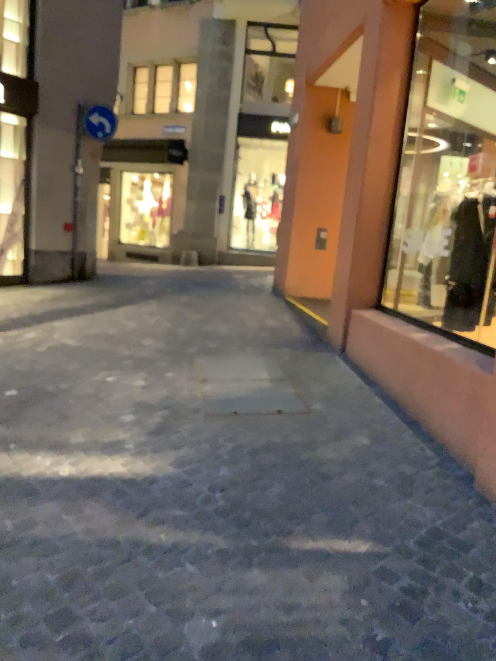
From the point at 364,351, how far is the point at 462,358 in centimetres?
133

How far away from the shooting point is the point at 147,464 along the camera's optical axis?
2.88 metres

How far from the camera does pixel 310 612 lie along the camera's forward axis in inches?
73.1

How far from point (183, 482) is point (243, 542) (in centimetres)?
56

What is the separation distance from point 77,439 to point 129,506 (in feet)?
2.76

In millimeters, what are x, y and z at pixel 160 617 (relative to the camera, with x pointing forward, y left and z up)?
(1812, 283, -959)

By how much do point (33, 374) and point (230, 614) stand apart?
3004 mm

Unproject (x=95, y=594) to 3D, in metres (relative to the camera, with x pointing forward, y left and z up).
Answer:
(1.91, 0.52, -0.93)

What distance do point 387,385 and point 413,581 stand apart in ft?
6.88

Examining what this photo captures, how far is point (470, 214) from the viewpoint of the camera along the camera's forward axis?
4.23 meters

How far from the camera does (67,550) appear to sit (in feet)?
7.03

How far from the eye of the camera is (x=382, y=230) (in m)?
4.97

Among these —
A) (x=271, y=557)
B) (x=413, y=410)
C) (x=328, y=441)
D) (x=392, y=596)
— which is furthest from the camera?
(x=413, y=410)

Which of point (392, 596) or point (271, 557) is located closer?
point (392, 596)

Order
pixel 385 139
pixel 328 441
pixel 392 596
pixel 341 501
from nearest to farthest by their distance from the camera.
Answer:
1. pixel 392 596
2. pixel 341 501
3. pixel 328 441
4. pixel 385 139

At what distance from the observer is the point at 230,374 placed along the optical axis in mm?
4402

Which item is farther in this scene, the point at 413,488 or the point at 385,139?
the point at 385,139

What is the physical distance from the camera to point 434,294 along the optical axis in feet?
14.3

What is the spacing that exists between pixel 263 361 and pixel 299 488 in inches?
82.8

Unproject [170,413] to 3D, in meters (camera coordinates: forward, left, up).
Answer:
(3.61, 0.50, -0.58)

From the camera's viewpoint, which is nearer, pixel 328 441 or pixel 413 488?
pixel 413 488

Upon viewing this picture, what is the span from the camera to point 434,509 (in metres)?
2.56

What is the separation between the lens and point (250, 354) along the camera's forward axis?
4926 mm
